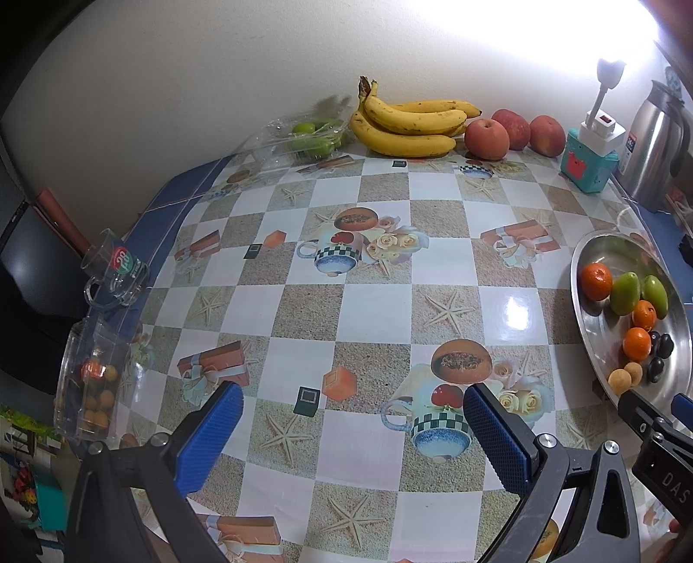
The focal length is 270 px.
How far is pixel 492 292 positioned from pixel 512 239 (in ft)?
0.252

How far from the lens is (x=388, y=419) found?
7.50 inches

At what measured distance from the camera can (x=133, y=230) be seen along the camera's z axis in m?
0.465

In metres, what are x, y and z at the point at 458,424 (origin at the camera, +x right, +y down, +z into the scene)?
(0.082, 0.091, 0.177)

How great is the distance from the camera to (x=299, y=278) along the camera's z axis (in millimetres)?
278

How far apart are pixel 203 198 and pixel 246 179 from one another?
0.093m

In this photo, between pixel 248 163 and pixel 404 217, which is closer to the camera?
pixel 404 217

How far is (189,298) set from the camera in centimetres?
29.9

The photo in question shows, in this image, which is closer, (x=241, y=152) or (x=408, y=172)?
(x=408, y=172)

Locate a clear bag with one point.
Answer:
(303, 137)

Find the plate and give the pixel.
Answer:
(586, 321)

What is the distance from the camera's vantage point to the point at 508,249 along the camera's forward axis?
0.800 ft

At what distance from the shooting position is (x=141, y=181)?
0.563 metres

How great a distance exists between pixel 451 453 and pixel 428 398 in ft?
0.159

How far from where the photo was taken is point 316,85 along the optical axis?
1.237 feet

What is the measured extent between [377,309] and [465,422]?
0.125 meters

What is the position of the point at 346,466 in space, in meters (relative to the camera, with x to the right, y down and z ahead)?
(-0.004, 0.124, 0.178)

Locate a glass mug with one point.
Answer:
[115, 271]

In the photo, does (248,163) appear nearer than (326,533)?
No

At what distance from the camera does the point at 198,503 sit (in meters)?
0.172
